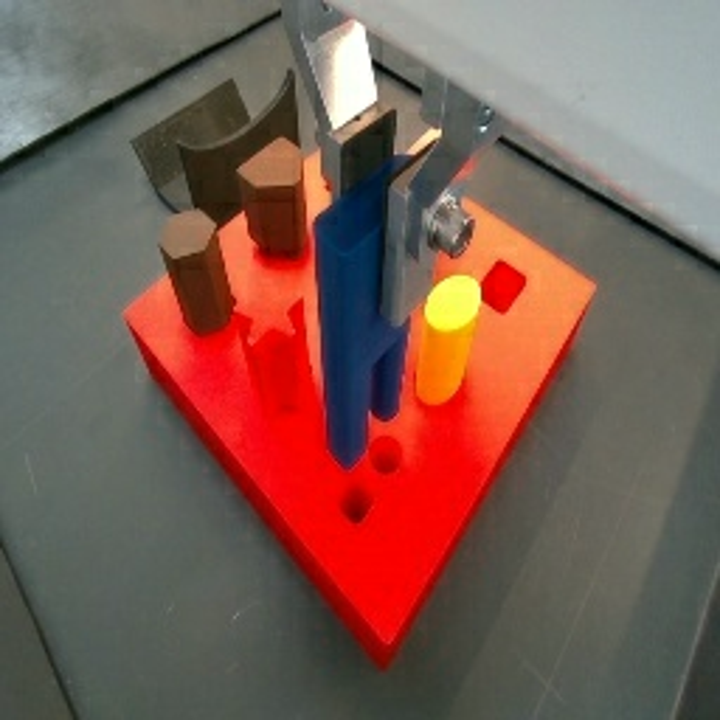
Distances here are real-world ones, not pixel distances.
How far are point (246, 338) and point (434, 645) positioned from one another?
6.40 inches

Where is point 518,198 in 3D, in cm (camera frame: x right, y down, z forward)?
(16.1, -11.9, 42.2)

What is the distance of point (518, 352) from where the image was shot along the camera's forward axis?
0.897ft

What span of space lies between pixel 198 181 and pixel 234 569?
236mm

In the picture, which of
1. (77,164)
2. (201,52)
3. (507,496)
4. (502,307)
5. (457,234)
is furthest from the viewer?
(201,52)

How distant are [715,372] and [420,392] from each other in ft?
0.797

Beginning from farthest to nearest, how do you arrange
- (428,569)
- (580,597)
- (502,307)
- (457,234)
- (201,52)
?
(201,52) > (502,307) > (580,597) > (428,569) > (457,234)

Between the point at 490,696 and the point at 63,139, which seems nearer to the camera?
the point at 490,696

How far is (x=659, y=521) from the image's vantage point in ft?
0.898

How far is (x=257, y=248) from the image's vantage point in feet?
1.044

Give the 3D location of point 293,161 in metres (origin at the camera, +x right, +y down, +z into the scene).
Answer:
(-0.037, -0.097, 0.282)

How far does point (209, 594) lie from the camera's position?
0.256 meters

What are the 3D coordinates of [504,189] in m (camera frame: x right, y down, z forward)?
(0.150, -0.127, 0.429)

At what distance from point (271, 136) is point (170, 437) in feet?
0.732

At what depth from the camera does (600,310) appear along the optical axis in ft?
1.163

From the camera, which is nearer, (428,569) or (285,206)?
(428,569)

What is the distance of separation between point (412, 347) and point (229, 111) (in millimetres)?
314

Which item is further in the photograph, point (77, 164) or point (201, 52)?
point (201, 52)

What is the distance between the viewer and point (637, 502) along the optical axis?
280 millimetres

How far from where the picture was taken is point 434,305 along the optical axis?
224 millimetres

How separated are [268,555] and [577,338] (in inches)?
10.22

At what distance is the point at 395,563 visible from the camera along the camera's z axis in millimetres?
215

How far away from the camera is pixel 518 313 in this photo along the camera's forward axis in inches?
11.37
